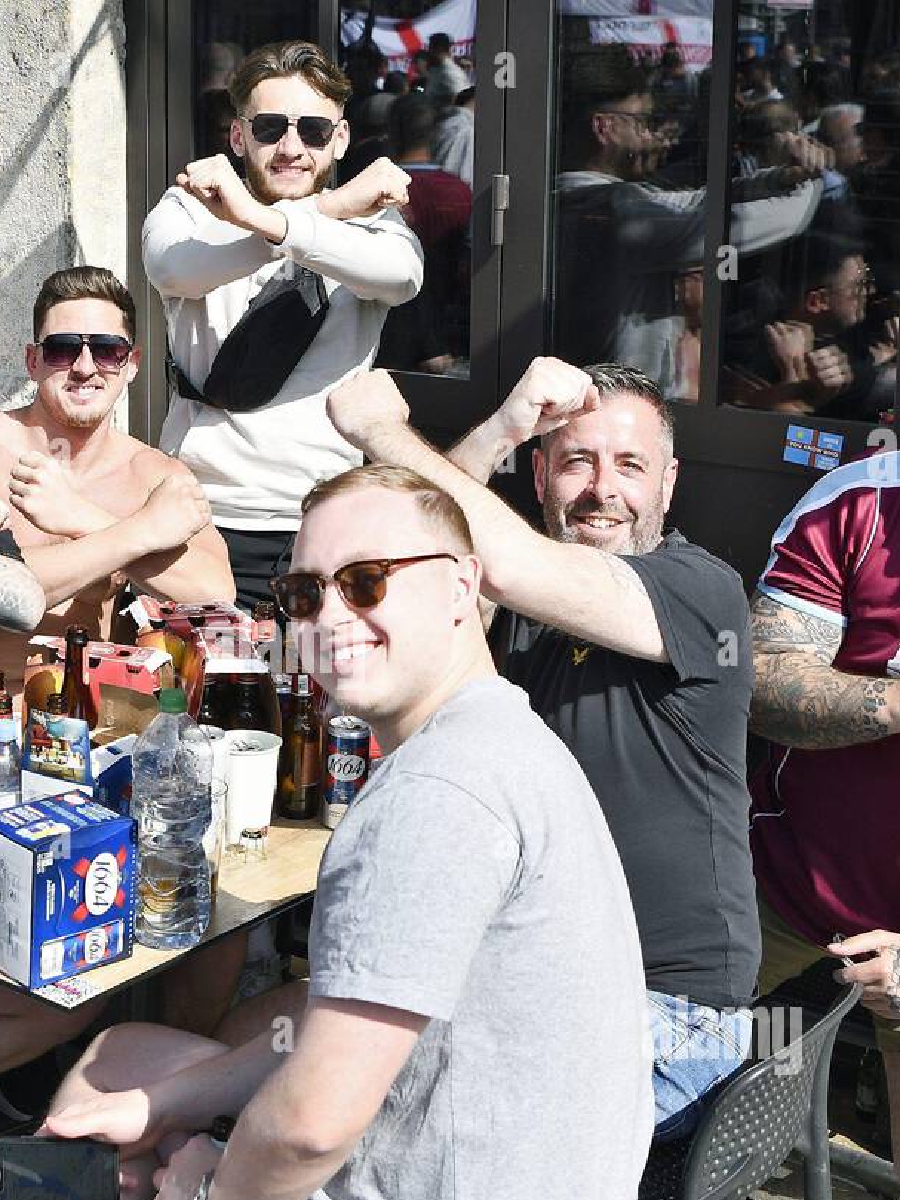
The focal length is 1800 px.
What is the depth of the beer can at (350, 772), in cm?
345.9
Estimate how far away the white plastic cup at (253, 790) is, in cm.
333.6
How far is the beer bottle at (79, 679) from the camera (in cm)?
366.0
